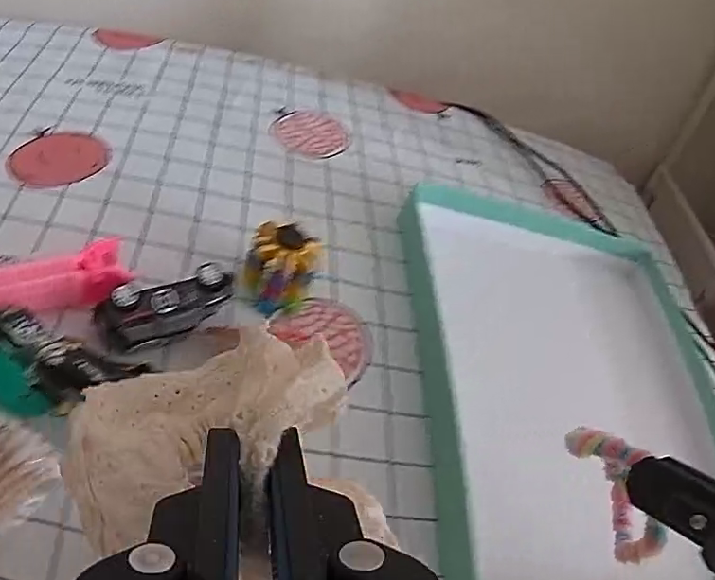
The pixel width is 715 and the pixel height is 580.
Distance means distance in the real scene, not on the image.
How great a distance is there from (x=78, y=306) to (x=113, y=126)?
0.175m

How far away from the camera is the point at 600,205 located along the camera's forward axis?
55.2 cm

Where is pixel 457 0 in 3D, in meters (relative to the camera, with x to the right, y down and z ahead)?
(0.117, -0.300, 0.555)

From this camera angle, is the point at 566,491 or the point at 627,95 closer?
the point at 566,491

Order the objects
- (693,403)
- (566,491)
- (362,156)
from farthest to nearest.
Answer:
(362,156)
(693,403)
(566,491)

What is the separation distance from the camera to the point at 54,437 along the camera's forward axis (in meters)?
0.225

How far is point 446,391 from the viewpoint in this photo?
11.41 inches

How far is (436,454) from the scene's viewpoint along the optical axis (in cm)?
28.5

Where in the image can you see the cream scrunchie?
[151, 430]

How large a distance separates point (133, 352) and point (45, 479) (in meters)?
0.083

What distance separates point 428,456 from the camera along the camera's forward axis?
29.1 centimetres

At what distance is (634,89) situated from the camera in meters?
0.625

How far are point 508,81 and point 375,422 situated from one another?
0.476 m

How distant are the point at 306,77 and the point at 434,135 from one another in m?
0.132

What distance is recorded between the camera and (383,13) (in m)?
0.561

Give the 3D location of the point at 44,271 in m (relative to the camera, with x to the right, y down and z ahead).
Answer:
(-0.152, -0.010, 0.256)

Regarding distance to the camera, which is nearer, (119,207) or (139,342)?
(139,342)

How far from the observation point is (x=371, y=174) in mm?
447
